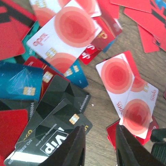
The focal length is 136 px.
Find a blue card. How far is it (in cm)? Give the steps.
Position in the image: (12, 81)
Edge pixels: (14, 99), (16, 63)
Apparent span = √((16 - 14)² + (99 - 63)²) = 36 px
True span ≈ 3.7 cm
Distance from the camera = focal length · true span / apparent span = 136 · 3.7 / 36 = 14.0 cm
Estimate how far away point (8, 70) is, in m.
0.14
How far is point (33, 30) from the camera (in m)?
0.16
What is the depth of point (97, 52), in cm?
18.9
